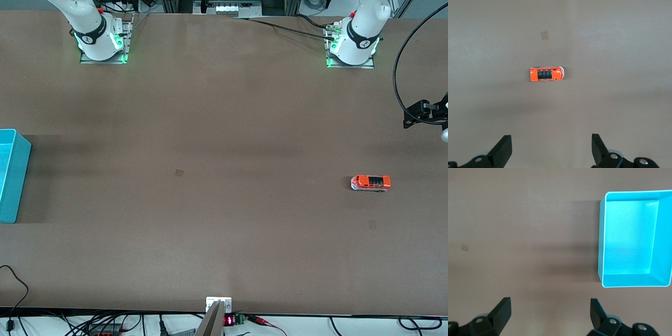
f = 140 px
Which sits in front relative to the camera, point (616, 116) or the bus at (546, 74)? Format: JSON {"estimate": "bus at (546, 74)"}
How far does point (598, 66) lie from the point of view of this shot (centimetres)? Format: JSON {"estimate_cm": 52.7}
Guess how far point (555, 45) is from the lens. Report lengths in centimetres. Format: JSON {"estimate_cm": 50.8}
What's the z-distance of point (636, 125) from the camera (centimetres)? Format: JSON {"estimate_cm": 57.8}
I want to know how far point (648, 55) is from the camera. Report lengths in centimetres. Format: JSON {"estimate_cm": 52.1}
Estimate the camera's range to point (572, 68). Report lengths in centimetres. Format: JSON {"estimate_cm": 52.7}
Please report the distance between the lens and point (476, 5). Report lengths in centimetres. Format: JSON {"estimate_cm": 47.6}
